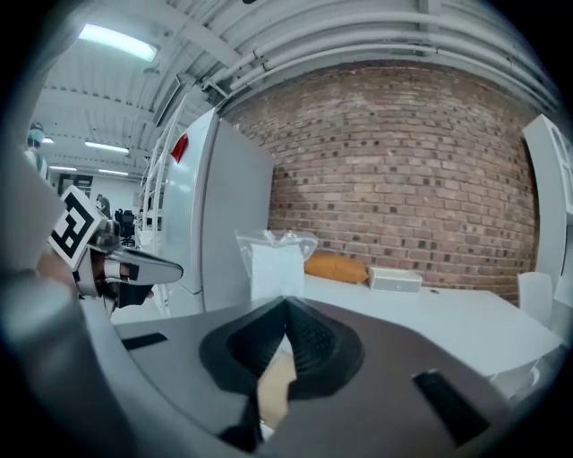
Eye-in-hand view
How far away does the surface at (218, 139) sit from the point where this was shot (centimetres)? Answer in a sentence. Measured from the camera, the surface at (218, 139) is 51.3cm away.
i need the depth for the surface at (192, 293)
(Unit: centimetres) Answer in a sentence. The range from the camera to the surface at (192, 293) is 49.1cm.
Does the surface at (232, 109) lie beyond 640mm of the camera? yes
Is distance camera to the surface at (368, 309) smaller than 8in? no
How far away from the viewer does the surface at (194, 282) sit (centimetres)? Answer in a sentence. From where the picture was taken, the surface at (194, 282) is about 49.4cm away.
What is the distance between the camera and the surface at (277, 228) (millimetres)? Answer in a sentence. The z-distance from the camera to the surface at (277, 228) is 1002mm.
